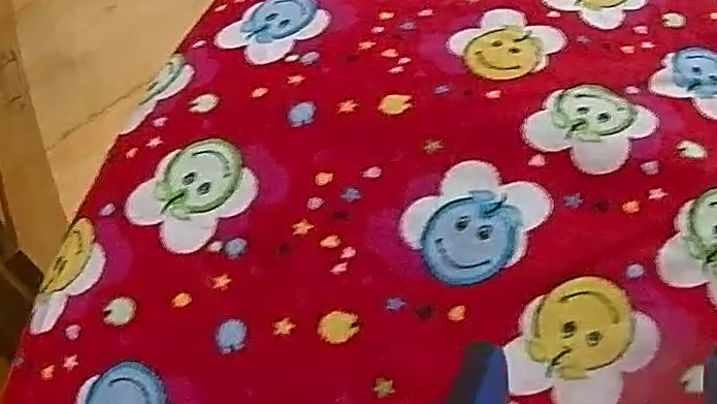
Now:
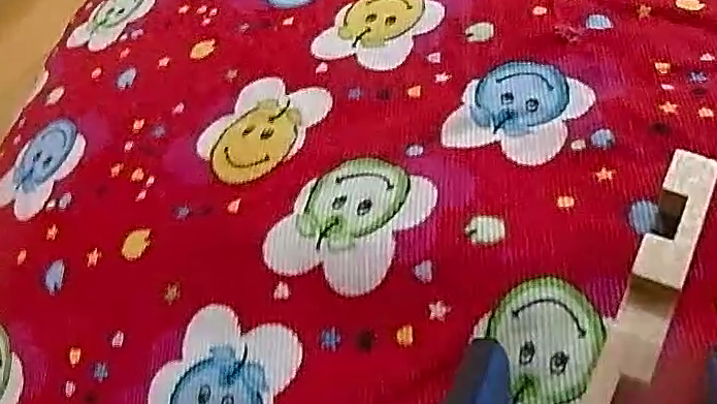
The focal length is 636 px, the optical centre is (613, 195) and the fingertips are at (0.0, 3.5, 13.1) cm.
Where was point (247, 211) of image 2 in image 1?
[503, 100]
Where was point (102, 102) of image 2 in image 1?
out of view
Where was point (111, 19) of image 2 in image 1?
out of view
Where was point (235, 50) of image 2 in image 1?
out of view
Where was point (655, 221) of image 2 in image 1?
out of view
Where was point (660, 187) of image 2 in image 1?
out of view
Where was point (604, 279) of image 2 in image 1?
out of view
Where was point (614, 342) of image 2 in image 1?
out of view
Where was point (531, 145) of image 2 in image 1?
[715, 106]
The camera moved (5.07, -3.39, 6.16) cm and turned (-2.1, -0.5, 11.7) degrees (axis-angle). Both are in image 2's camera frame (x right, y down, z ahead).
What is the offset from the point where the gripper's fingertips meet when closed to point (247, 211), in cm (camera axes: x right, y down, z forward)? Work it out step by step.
In image 1: (503, 100)
Lens distortion: too large to triangulate
Depth ≈ 13.9 cm
Right of the camera ≈ -9.1 cm
Down from the camera ≈ 0.4 cm
Offset = (right, down, depth) − fingertips = (-9.1, 0.4, 13.9) − (0.0, 3.5, 13.1) = (-9.1, -3.1, 0.8) cm
Between the fingers? no
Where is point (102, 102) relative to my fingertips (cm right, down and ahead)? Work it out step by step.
In image 1: out of view, so can't triangulate
Depth ≈ 15.7 cm
Right of the camera ≈ -16.8 cm
Down from the camera ≈ -3.0 cm
Offset = (right, down, depth) − fingertips = (-16.8, -3.0, 15.7) − (0.0, 3.5, 13.1) = (-16.8, -6.5, 2.6) cm
Between the fingers? no
